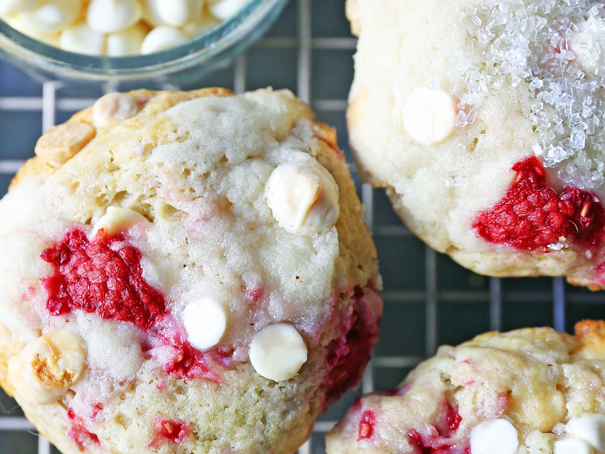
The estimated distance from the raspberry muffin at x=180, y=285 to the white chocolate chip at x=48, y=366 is 1.0 inches.
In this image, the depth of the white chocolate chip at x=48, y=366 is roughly 7.9 inches.
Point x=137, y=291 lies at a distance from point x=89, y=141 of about 1.2 inches.
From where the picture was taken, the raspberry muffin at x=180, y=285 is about 8.0 inches away.
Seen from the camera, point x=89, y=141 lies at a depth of 8.5 inches.
